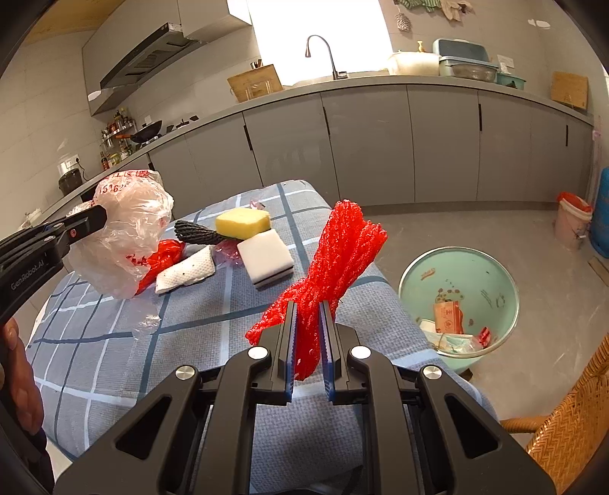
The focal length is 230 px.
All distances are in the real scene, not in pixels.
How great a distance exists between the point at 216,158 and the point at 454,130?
1.34 meters

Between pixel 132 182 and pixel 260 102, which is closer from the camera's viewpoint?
pixel 132 182

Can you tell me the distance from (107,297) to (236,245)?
11.98 inches

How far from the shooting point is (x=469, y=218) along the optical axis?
1.09 m

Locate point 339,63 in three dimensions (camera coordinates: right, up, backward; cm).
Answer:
(23.5, 128.6, -123.3)

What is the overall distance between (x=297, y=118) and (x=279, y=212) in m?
0.85

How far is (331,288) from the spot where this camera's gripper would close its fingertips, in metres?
0.02

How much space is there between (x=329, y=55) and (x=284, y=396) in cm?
168.7

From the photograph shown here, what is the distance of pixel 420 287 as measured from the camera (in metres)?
0.42

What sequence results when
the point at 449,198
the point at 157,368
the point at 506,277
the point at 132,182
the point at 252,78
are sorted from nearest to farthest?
the point at 132,182
the point at 157,368
the point at 506,277
the point at 449,198
the point at 252,78

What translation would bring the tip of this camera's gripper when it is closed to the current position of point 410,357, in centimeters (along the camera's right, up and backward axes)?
(8.4, -4.9, -3.2)

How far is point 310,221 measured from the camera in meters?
0.38

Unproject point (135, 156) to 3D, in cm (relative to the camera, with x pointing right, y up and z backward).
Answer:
(-126.4, 69.5, -130.6)

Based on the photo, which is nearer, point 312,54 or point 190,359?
point 190,359

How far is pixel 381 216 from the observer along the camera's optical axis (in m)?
1.30

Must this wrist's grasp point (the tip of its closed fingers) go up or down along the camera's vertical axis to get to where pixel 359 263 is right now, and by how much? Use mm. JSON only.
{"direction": "up", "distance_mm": 29}

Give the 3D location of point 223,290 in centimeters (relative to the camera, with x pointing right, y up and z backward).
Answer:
(-10.5, -5.2, -28.7)

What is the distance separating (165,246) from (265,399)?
35.1 cm

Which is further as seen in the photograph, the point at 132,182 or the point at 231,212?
the point at 231,212

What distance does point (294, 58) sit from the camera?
1.25 meters

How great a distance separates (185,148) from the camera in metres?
1.24

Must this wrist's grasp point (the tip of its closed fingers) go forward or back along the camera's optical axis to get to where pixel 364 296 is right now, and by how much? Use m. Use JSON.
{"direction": "forward", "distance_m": 0.101}

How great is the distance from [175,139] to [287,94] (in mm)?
775

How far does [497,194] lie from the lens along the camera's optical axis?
1.02m

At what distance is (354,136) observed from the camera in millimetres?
1056

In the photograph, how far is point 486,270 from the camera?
34.4cm

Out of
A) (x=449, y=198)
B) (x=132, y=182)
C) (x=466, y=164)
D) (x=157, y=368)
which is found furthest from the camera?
(x=449, y=198)
